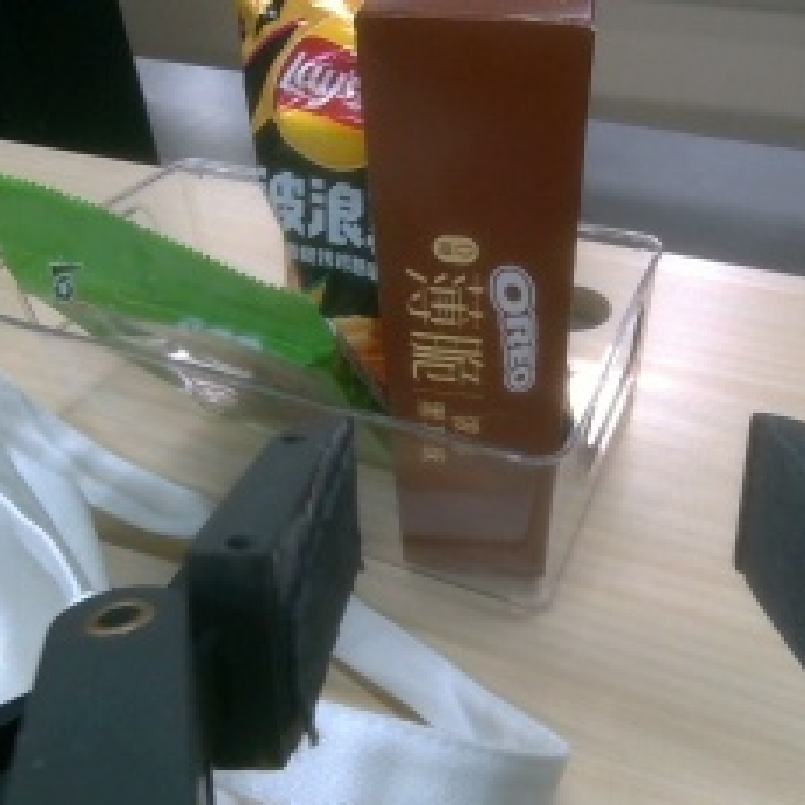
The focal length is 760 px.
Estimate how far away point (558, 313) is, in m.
0.203
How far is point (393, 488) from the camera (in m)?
0.270
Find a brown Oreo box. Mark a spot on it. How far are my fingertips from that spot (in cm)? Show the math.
Where the fingertips would meet: at (542, 466), depth ≈ 11.2 cm
Brown Oreo box: at (474, 64), depth ≈ 16.6 cm
Ahead = object depth − fingertip depth = 16.6 − 11.2 = 5.4 cm
Right of the fingertips ≈ -1.1 cm
Down from the fingertips ≈ -8.5 cm
Straight-line distance = √(ahead² + right² + down²) = √(5.4² + (-1.1)² + (-8.5)²) = 10.1 cm
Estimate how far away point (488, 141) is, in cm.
17.6
